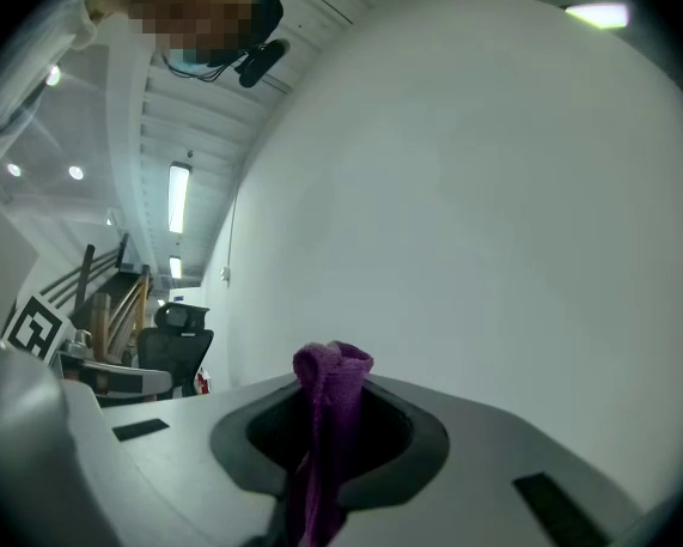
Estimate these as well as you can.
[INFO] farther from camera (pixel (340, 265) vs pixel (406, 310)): Pixel (340, 265)
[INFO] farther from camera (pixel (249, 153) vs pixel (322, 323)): Pixel (249, 153)
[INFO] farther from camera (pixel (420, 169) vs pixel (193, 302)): Pixel (193, 302)
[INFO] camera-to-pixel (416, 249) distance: 0.269 metres
